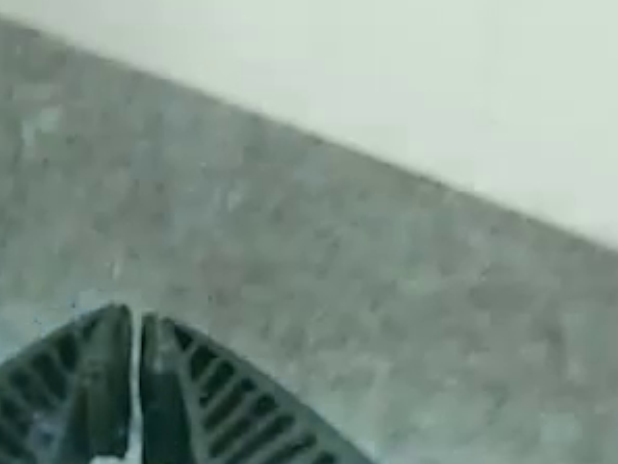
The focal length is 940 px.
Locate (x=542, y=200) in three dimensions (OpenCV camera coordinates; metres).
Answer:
(0.074, -0.010, 0.311)

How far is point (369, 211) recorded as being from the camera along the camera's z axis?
29.3 cm

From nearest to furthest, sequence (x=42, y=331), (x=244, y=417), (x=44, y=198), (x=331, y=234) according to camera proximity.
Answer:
(x=244, y=417), (x=42, y=331), (x=44, y=198), (x=331, y=234)

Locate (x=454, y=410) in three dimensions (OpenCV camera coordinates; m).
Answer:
(0.039, 0.048, 0.266)

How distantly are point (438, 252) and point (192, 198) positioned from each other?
77 millimetres

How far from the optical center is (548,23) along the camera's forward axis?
0.257 meters

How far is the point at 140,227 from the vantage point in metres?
0.264

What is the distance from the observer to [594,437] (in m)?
0.276

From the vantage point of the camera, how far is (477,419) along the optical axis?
26.7 cm

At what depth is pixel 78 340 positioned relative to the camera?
11.2cm

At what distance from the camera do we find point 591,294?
0.994 ft

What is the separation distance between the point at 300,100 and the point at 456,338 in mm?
86

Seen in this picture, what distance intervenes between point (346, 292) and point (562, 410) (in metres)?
0.067

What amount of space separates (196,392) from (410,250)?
7.32 inches

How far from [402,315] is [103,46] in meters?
0.125

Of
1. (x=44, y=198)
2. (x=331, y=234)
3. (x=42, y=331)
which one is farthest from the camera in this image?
(x=331, y=234)

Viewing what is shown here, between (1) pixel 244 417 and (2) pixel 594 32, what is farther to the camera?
(2) pixel 594 32

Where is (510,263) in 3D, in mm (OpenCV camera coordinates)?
(61, 9, 300)

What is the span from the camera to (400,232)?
293 mm

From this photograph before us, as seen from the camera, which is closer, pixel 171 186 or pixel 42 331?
pixel 42 331

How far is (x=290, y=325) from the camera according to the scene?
26.3cm

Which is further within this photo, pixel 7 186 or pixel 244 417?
pixel 7 186

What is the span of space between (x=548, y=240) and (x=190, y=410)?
222mm
